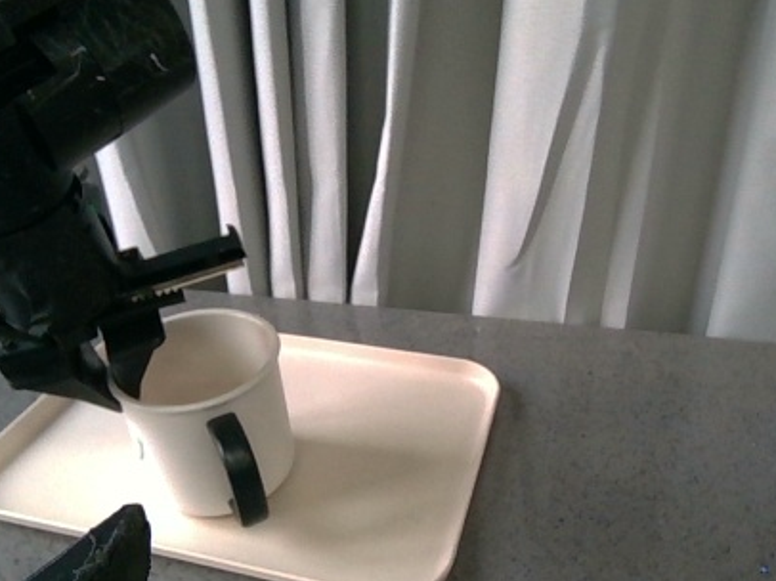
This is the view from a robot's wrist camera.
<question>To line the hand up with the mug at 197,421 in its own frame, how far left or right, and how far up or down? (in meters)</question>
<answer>Left 0.111 meters / down 0.145 meters.</answer>
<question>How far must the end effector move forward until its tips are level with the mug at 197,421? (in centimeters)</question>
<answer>Around 23.6 centimeters.</answer>
